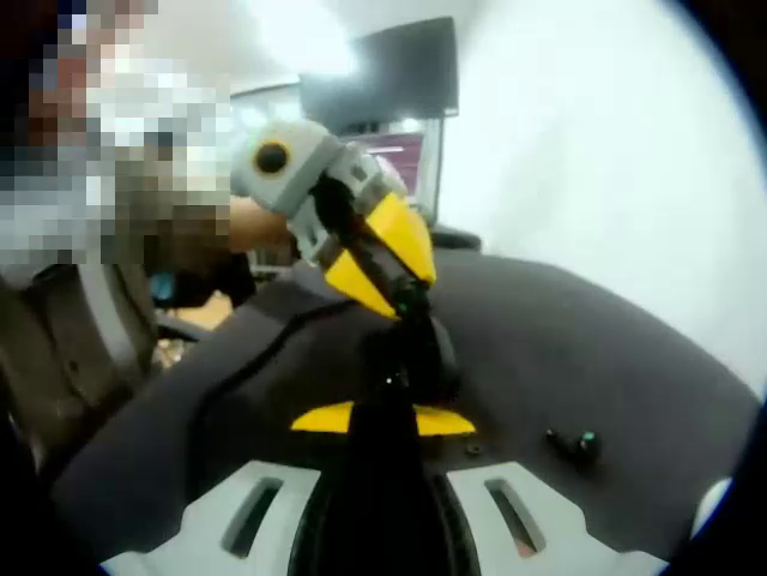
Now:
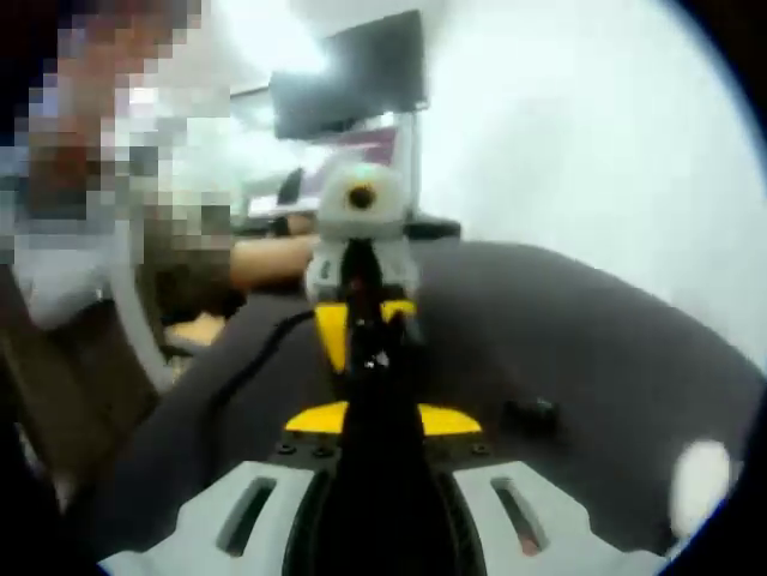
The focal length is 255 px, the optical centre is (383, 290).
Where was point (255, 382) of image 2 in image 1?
[259, 379]
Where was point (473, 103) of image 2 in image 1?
[500, 117]
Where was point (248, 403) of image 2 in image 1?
[248, 402]
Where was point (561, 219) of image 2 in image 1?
[582, 239]
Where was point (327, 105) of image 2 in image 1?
[355, 105]
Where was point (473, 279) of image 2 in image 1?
[494, 292]
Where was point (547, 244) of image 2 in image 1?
[565, 264]
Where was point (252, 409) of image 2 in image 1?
[252, 409]
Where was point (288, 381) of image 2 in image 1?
[295, 381]
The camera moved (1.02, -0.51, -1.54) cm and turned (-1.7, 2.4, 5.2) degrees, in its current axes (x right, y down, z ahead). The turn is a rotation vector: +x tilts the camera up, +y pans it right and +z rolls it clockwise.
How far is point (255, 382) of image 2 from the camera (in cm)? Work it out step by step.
Same point in image 1: (259, 379)
Lens distortion: too large to triangulate
Depth ≈ 15.8 cm
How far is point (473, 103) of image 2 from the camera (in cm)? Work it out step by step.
Same point in image 1: (500, 117)
Lens distortion: too large to triangulate
Depth ≈ 93.9 cm
